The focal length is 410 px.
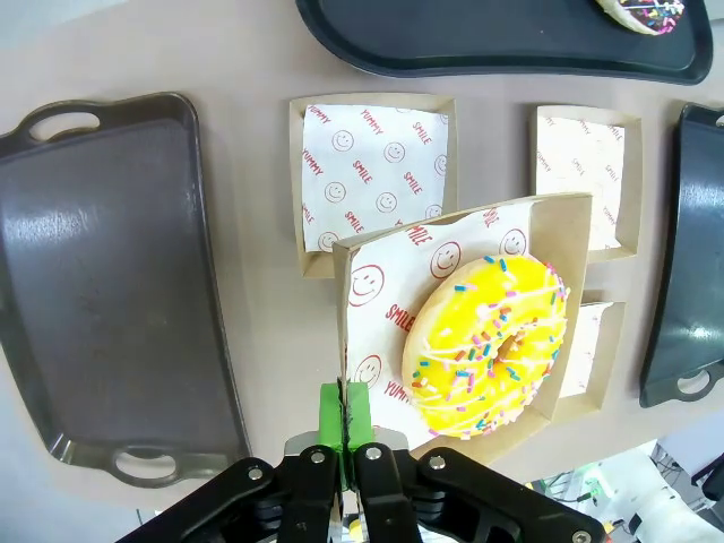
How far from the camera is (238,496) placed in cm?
8.4

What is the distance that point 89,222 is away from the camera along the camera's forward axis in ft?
1.073

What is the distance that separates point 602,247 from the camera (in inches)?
15.01

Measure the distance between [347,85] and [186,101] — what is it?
13.4 centimetres

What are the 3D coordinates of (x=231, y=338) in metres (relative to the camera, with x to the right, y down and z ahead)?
(-0.119, 0.057, 0.380)

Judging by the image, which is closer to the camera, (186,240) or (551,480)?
(186,240)

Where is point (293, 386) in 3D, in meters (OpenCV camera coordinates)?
(-0.062, 0.107, 0.399)

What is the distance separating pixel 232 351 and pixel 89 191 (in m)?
0.207

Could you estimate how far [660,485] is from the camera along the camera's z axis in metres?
0.554

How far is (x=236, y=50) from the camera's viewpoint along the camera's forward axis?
300 millimetres

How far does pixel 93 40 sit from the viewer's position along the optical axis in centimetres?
27.8

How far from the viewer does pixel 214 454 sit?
0.417m

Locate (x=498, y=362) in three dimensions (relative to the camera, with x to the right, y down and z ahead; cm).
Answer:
(7.2, 4.1, 19.4)

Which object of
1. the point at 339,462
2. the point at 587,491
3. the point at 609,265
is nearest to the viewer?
the point at 339,462

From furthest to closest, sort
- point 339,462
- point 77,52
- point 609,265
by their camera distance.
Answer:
point 609,265, point 77,52, point 339,462

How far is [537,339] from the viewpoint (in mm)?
189

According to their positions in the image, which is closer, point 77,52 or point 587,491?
point 77,52

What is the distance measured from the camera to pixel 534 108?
1.101 feet

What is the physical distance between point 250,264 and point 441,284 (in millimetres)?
230

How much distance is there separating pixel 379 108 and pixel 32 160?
33.7 centimetres

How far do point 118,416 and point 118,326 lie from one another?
118mm

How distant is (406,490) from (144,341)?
352 mm
